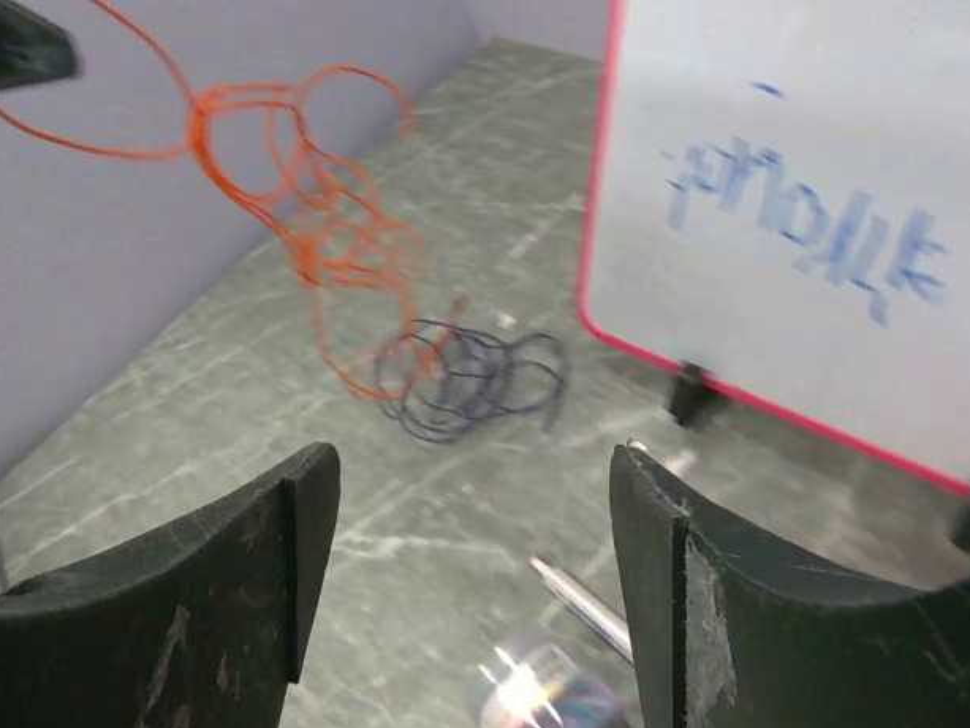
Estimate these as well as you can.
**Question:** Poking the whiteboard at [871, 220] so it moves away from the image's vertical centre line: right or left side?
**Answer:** Left

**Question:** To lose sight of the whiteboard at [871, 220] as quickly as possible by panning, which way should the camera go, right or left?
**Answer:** Left

